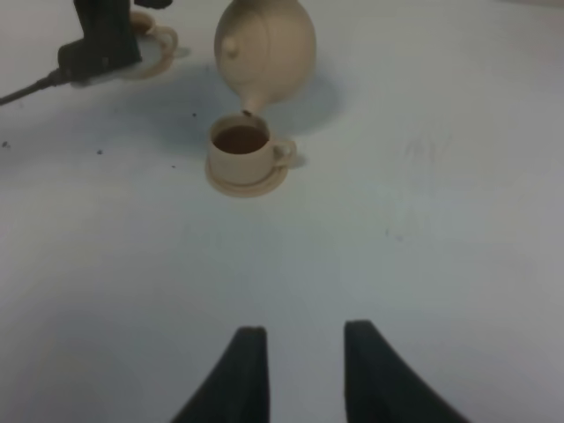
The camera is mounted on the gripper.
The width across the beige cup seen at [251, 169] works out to 0.077 meters.
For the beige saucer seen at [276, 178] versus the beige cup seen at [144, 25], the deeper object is the beige cup.
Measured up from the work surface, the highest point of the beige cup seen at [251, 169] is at 0.042 meters.
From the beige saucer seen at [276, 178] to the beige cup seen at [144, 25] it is 0.244 meters.
